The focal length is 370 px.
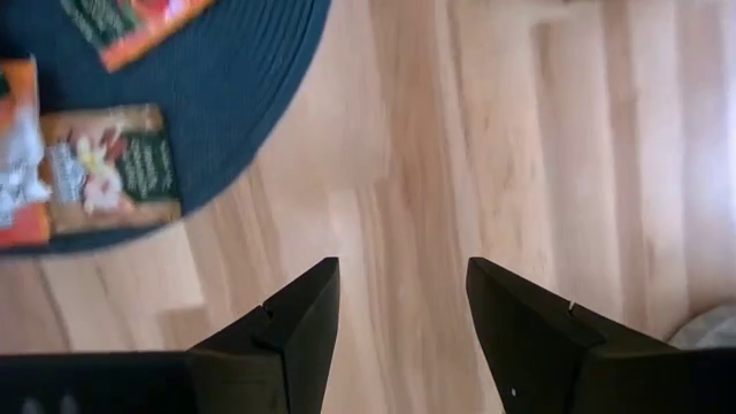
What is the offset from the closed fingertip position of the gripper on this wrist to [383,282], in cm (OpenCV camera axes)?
(-0.5, 2.8, 12.4)

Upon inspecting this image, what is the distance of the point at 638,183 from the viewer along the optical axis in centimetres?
23.1

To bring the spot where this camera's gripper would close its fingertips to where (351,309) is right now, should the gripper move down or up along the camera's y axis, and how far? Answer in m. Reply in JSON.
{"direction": "down", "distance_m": 0.046}

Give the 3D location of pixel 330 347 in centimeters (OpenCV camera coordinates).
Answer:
(-1.1, 3.5, 9.2)

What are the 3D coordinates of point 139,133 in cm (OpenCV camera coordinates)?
(-13.2, -4.1, 20.7)

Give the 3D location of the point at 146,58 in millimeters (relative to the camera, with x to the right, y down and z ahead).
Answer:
(-126, -83, 204)

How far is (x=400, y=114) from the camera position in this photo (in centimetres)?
21.8

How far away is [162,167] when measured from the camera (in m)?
0.211

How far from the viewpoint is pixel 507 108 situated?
221 mm

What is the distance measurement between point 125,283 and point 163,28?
15.0 cm

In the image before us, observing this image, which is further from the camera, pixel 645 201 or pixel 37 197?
pixel 645 201

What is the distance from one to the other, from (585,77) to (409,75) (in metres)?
0.106

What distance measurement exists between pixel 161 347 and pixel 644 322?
0.314m

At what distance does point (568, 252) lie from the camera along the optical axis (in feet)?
0.774

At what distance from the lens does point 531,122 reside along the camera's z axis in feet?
0.731

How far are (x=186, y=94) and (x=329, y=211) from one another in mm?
104

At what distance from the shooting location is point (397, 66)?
214mm

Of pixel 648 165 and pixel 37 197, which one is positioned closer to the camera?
pixel 37 197

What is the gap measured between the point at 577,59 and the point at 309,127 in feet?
0.534

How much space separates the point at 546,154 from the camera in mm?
226

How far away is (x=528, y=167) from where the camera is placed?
0.744ft

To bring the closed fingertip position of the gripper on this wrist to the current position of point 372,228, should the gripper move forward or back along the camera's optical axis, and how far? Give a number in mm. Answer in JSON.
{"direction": "forward", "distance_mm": 118}

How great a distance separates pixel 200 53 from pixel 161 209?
92mm

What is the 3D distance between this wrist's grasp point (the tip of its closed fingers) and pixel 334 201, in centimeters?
12.2
